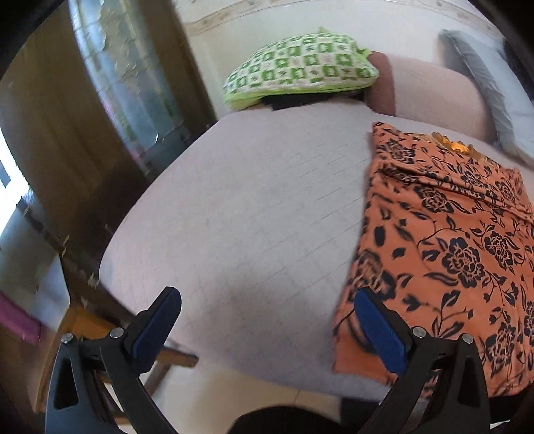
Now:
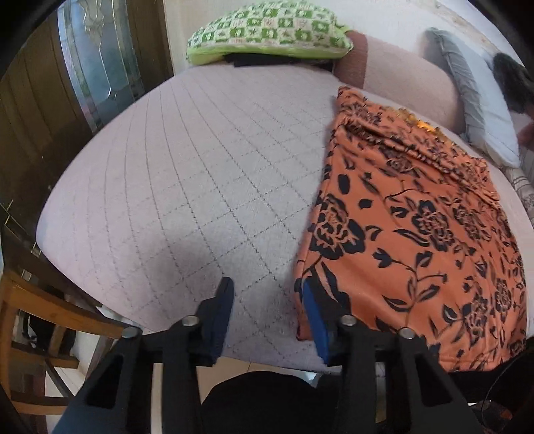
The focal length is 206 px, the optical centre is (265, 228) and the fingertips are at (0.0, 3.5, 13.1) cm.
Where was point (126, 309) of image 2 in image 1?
[197, 346]
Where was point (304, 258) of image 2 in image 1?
[342, 309]
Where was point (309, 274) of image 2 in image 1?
[345, 322]
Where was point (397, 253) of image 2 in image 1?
[425, 296]
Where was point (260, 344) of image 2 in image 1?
[306, 375]
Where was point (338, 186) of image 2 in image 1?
[375, 239]
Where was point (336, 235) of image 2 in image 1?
[371, 287]
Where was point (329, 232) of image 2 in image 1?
[365, 285]
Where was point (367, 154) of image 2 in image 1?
[403, 197]
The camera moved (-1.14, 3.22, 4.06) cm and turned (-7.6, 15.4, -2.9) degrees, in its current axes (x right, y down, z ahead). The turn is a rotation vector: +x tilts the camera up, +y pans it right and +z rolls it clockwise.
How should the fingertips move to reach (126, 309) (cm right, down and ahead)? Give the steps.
Same point in image 1: (197, 346)
Lens distortion: too large to triangulate
Depth by eye ≈ 15.8 cm
Right of the camera ≈ -13.8 cm
Down from the camera ≈ 8.1 cm
Offset = (right, down, depth) - fingertips = (-13.8, 8.1, 15.8) - (0.0, 3.5, 13.1) = (-13.8, 4.6, 2.7) cm
Would the fingertips close on that exact spot? no
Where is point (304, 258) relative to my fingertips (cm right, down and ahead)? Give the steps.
Same point in image 1: (342, 309)
Lens distortion: too large to triangulate
Depth by eye ≈ 16.5 cm
Right of the camera = (x - centre x) · depth / focal length = (304 - 265) · 16.5 / 206 = 3.1 cm
Down from the camera = (y - centre y) · depth / focal length = (258 - 228) · 16.5 / 206 = 2.4 cm
Offset = (right, down, depth) - fingertips = (3.1, 2.4, 16.5) - (0.0, 3.5, 13.1) = (3.1, -1.1, 3.4) cm
Would the fingertips close on that exact spot? no
